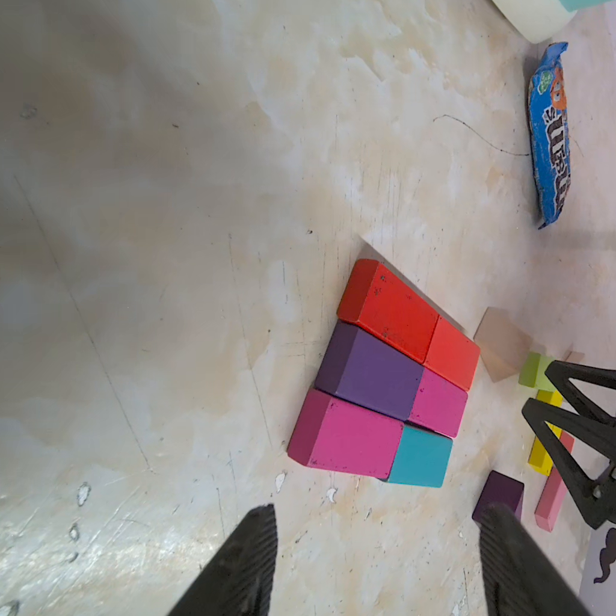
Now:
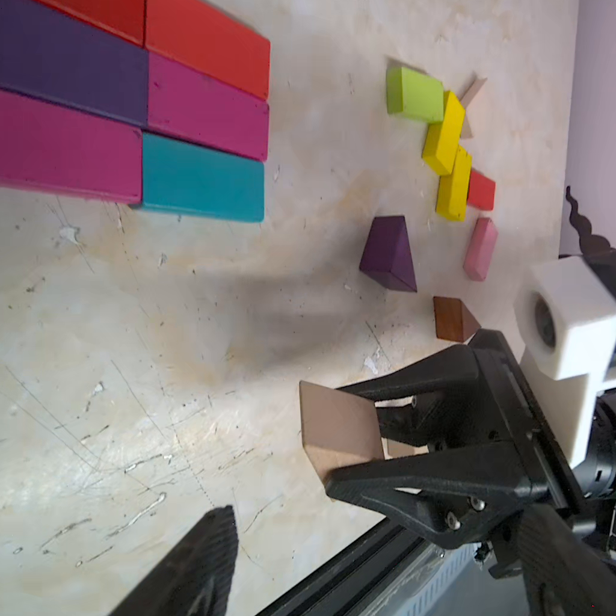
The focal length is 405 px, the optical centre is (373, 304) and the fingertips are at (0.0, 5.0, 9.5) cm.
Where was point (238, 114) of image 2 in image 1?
[452, 405]
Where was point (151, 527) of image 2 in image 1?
out of view
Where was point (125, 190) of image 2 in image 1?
[383, 470]
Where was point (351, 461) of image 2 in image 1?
out of view
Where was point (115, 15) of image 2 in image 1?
[416, 346]
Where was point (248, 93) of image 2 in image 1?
[460, 388]
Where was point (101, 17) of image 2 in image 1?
[410, 348]
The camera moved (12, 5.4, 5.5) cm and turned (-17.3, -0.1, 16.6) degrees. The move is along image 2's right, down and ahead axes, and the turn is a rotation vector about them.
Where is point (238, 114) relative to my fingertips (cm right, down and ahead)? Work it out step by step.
In image 1: (452, 405)
Lens distortion: small
Without the rotation = (452, 405) rotated by (17.3, 0.1, -16.6) degrees = (459, 256)
Shift in x = 459 - 238 = 221 px
Pixels from centre = 459 - 373 = 86 px
Depth = (focal length * move right - pixels from centre * move ahead) / shift = (405 * 12 - 86 * 5.5) / 221 = (4860 - 473) / 221 = 4387 / 221 = 19.9 cm
Right of the camera ~ -6.7 cm
Down from the camera ~ -8.7 cm
Offset = (right, down, depth) - fingertips = (-6.7, -8.7, 19.9) - (0.0, 5.0, 9.5) = (-6.7, -13.7, 10.4) cm
Between the fingers? no
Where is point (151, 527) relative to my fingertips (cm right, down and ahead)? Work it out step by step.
In image 1: out of view, so can't triangulate
Depth ~ 20.0 cm
Right of the camera ~ -11.0 cm
Down from the camera ~ 10.4 cm
Offset = (right, down, depth) - fingertips = (-11.0, 10.4, 20.0) - (0.0, 5.0, 9.5) = (-11.0, 5.4, 10.5) cm
Between the fingers? no
